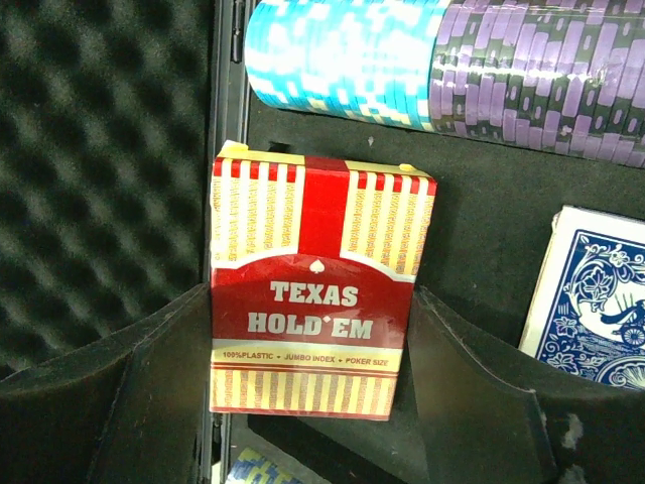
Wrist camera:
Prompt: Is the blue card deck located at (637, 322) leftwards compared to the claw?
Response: no

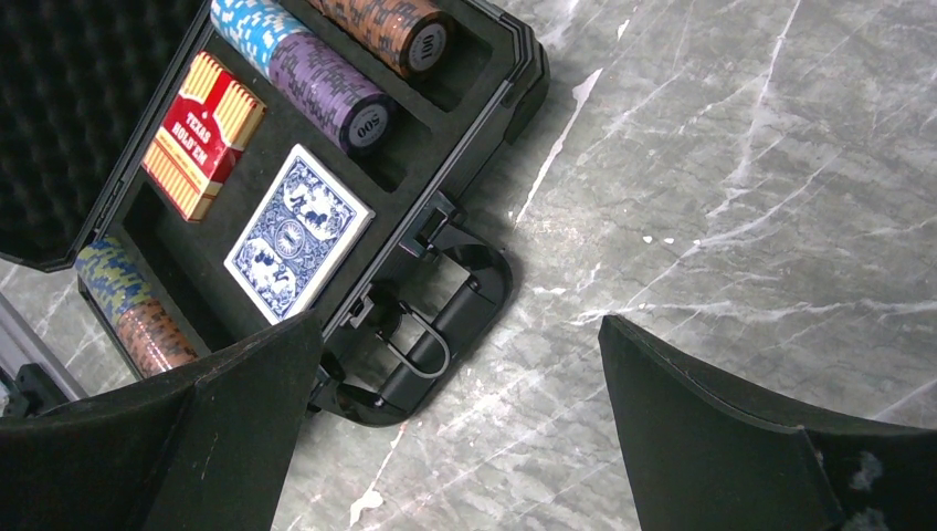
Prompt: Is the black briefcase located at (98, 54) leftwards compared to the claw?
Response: yes

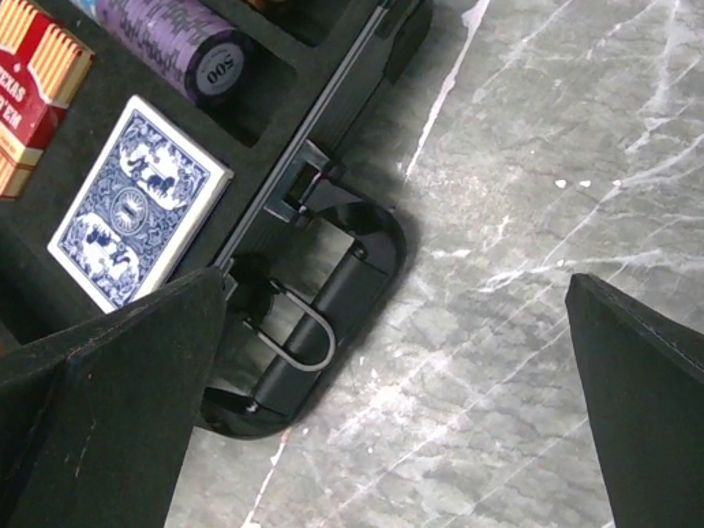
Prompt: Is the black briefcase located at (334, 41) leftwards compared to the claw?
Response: yes

